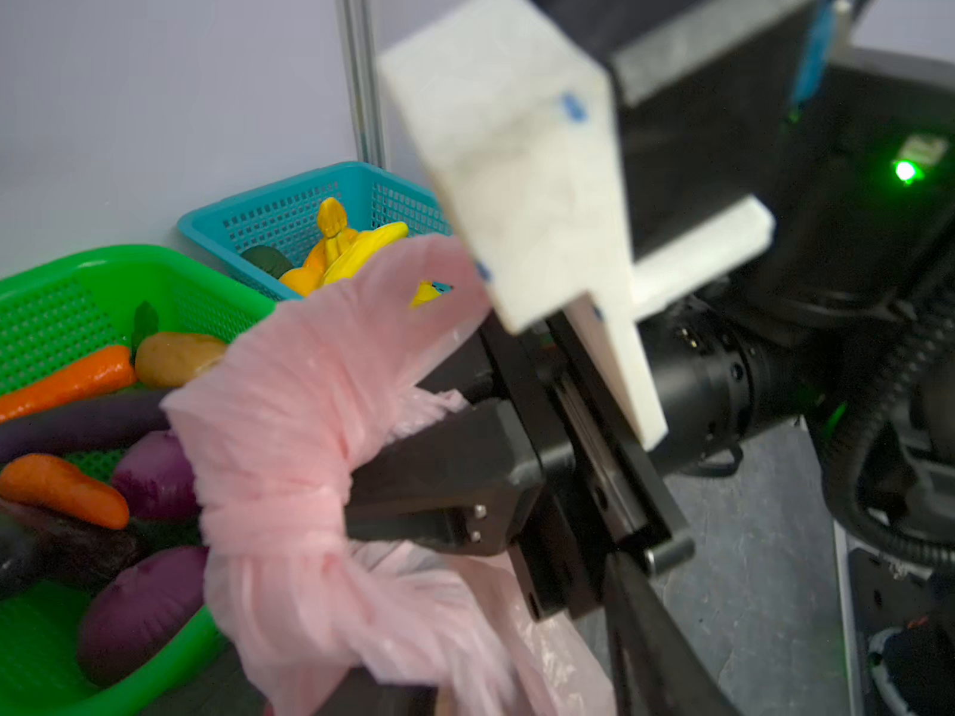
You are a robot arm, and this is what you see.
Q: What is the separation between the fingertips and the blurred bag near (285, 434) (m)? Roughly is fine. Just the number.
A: 0.06
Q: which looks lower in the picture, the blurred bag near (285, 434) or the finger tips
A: the finger tips
